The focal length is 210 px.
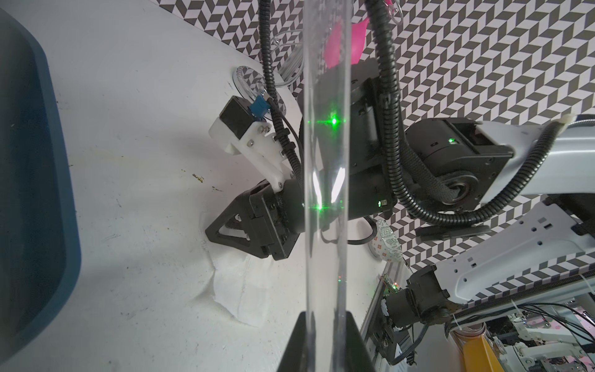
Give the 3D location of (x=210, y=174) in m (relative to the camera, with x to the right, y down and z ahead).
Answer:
(-0.152, -0.033, 0.306)

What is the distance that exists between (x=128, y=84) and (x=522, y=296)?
92.3 centimetres

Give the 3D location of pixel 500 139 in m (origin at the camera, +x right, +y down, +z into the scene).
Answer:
(0.146, -0.043, 0.162)

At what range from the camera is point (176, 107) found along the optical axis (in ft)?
1.050

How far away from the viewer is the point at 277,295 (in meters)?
0.284

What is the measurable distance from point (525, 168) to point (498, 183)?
0.071ft

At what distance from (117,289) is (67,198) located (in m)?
0.076

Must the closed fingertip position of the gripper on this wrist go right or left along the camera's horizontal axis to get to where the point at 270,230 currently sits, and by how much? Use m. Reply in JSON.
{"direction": "left", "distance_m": 0.041}

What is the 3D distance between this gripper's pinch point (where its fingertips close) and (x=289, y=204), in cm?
12.7

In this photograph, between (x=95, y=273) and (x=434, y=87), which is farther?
(x=434, y=87)

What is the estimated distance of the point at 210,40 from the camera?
515mm

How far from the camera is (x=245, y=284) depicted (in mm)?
257

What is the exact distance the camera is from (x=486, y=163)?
0.151 metres

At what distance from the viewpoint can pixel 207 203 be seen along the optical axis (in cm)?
27.6

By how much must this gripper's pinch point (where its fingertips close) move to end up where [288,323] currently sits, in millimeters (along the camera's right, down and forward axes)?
(-34, 105, 180)

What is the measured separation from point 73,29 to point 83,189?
0.224m

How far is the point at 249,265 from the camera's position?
27.5 cm

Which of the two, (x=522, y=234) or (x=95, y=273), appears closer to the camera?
(x=95, y=273)

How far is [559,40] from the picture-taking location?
18.25 inches

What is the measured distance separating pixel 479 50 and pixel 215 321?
2.541ft

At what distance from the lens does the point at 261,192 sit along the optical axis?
0.629 ft

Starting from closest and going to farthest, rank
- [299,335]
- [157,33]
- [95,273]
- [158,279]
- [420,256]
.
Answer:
[299,335] → [95,273] → [158,279] → [157,33] → [420,256]

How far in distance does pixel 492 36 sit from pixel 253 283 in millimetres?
749

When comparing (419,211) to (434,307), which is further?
(434,307)

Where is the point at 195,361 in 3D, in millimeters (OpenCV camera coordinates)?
(-107, 137, 186)

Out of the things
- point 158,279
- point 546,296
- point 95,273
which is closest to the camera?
point 95,273

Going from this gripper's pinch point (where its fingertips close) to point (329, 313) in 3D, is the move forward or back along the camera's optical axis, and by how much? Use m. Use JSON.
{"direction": "back", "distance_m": 0.024}
